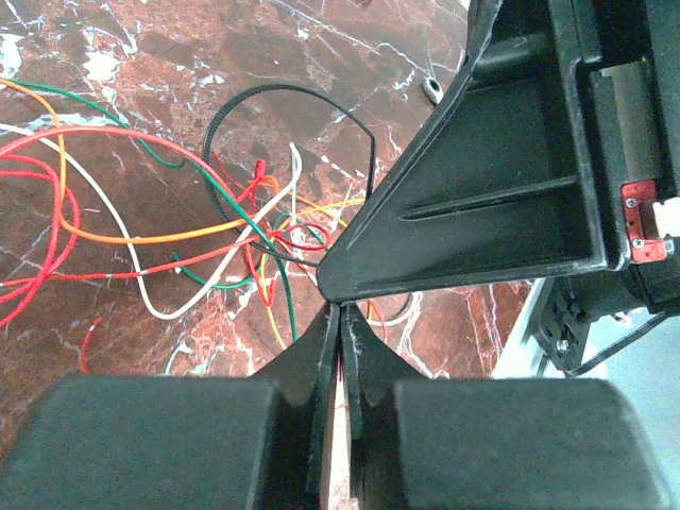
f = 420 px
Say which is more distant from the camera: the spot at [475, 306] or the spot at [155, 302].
The spot at [475, 306].

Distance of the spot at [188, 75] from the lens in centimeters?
26 centimetres.

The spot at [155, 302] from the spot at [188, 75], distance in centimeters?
15 centimetres.

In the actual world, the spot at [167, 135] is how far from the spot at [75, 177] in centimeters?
6 centimetres.

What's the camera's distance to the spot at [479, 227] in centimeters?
12 centimetres.

